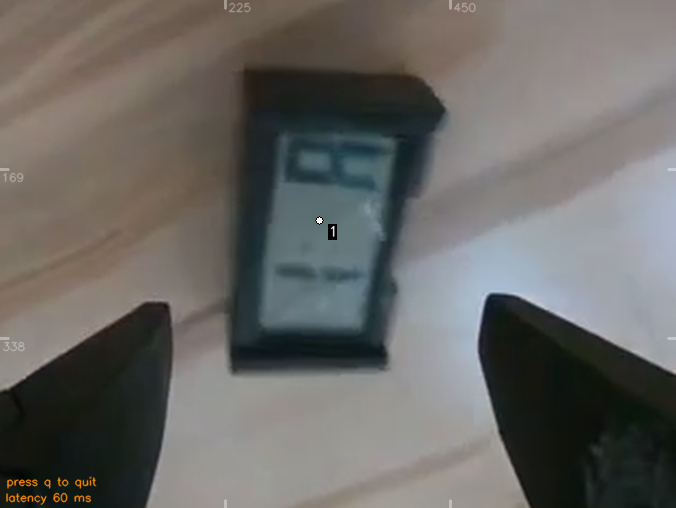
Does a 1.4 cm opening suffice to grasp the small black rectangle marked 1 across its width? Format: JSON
{"estimate": false}
